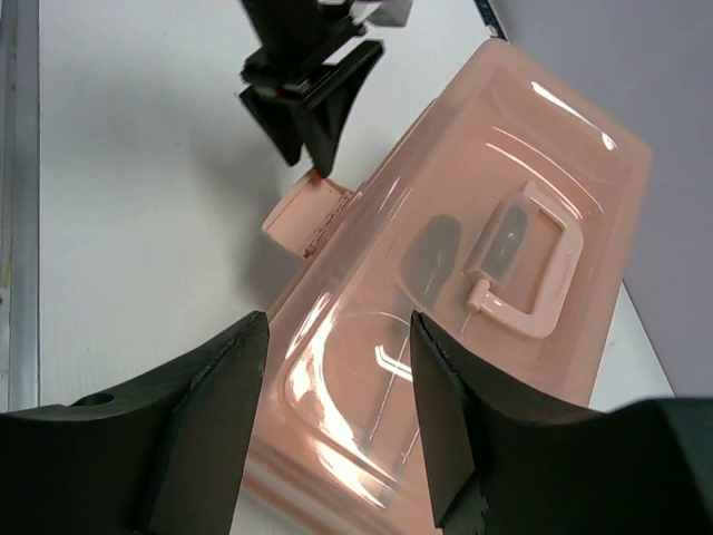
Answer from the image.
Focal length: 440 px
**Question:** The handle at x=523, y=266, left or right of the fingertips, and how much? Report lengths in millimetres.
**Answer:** 120 millimetres to the right

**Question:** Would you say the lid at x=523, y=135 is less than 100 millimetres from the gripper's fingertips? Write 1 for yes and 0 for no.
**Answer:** 0

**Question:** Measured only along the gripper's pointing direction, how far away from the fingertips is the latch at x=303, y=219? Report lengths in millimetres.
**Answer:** about 190 millimetres

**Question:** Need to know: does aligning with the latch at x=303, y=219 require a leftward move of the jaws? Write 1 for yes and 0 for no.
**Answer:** 1

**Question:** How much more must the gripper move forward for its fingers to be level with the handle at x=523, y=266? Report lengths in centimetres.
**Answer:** about 11.2 centimetres

